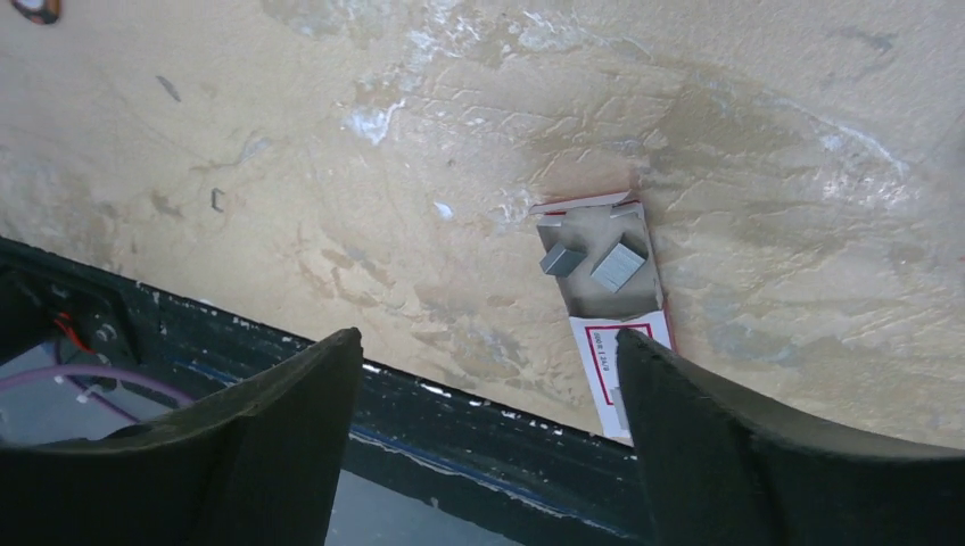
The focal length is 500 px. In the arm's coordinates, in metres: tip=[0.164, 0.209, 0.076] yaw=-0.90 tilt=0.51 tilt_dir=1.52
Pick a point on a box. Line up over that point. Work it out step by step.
Box: at (591, 222)
Where the gripper would land: (544, 279)
Gap right in the picture ≈ 0.014 m
Gap up in the picture ≈ 0.023 m
Picture right, in the arm's axes = (cos(yaw), sin(yaw)) = (cos(-0.90), sin(-0.90)) = (0.622, -0.783)
Picture up, in the arm's axes = (-sin(yaw), cos(yaw)) = (0.783, 0.622)
Move = gap right × picture right + gap up × picture up = 0.014 × (0.622, -0.783) + 0.023 × (0.783, 0.622) = (0.027, 0.003) m
Target = tip + move = (0.164, 0.209) + (0.027, 0.003) = (0.191, 0.212) m
Length of the move = √(0.027² + 0.003²) = 0.027 m
Already lined up (within 0.02 m)? 0.027 ≥ 0.02, so no
